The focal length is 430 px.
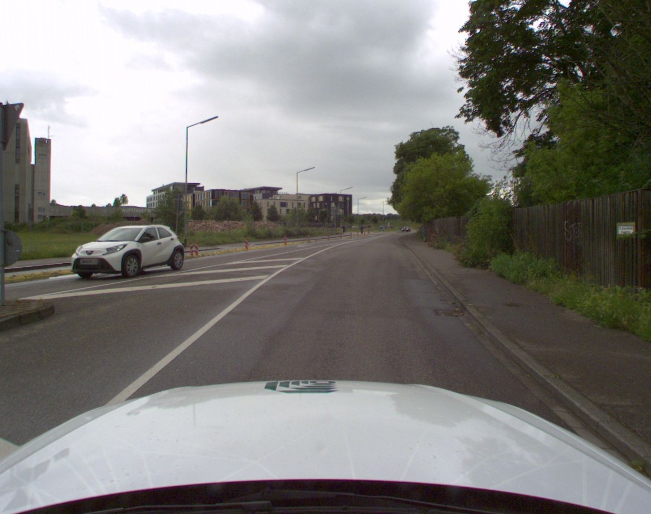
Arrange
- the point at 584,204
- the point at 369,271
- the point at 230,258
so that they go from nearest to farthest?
the point at 584,204 < the point at 369,271 < the point at 230,258

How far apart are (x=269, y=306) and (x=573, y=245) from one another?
22.9ft

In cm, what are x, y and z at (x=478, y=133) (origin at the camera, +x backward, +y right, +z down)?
(-2842, 987, -799)

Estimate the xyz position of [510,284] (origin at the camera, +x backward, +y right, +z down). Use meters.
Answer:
(-11.25, 4.55, 0.62)

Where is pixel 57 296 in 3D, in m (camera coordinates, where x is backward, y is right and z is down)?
(-8.22, -5.26, 0.76)

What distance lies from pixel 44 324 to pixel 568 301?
861cm

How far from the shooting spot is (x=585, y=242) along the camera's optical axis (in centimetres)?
945

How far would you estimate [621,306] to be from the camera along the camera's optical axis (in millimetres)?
6674

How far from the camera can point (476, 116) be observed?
26.4 m

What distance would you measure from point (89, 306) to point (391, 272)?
948cm

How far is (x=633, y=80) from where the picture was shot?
786 centimetres

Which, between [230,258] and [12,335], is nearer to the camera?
[12,335]

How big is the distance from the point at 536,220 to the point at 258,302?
8.48 m

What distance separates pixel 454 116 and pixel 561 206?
16071 millimetres

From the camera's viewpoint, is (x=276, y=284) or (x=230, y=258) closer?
(x=276, y=284)

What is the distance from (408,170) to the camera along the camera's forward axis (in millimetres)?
48092

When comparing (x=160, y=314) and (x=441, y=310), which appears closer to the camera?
(x=160, y=314)

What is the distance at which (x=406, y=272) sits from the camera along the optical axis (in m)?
14.6

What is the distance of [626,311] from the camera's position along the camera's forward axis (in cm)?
660

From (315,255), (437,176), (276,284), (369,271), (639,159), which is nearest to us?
(639,159)

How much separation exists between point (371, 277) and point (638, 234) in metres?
7.00

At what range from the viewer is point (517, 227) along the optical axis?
47.1 ft

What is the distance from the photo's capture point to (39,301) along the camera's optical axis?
6963 mm
